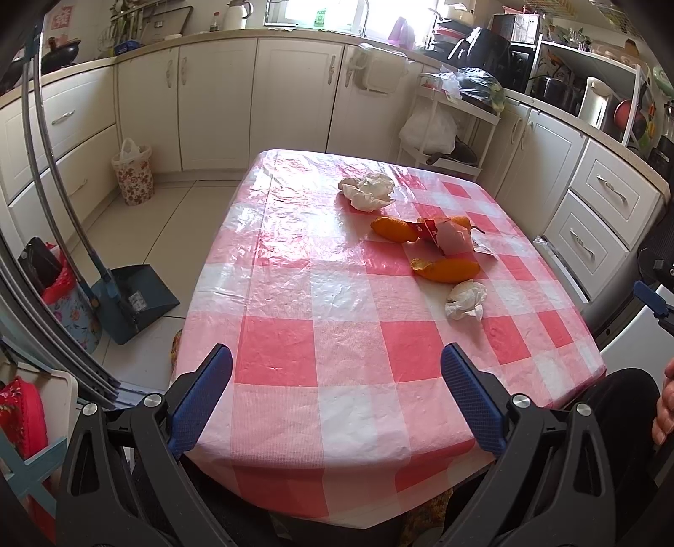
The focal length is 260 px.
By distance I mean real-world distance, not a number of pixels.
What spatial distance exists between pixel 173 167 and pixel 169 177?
0.07 m

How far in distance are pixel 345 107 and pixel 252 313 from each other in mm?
1110

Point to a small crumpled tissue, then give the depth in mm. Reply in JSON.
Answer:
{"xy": [466, 299], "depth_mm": 227}

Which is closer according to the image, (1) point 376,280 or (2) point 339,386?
(2) point 339,386

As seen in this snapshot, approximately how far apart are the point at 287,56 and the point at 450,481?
1.30 metres

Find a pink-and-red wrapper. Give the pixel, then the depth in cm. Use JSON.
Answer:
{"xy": [451, 239], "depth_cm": 27.1}

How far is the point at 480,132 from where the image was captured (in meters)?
0.99

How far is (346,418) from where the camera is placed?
0.481 feet

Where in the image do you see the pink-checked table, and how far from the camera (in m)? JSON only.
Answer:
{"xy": [337, 336], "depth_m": 0.194}

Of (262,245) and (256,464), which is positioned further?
(262,245)

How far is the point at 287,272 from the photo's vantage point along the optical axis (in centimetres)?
23.3

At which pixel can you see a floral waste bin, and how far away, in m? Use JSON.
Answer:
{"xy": [132, 176], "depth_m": 0.864}

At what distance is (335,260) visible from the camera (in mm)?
259

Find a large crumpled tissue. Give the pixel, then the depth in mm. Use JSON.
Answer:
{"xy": [369, 191], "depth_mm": 321}

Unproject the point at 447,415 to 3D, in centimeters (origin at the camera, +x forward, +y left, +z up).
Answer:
(15.4, -8.1, -10.2)

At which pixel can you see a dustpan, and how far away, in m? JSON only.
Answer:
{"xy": [134, 294], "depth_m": 0.630}

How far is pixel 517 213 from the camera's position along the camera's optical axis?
87.1 cm

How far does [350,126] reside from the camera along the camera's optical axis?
105.0cm

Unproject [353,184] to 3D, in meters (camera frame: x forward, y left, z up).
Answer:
(0.340, -0.025, 0.122)

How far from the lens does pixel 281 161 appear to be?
0.42 m

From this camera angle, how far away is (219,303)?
193 mm

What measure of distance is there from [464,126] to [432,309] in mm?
1264
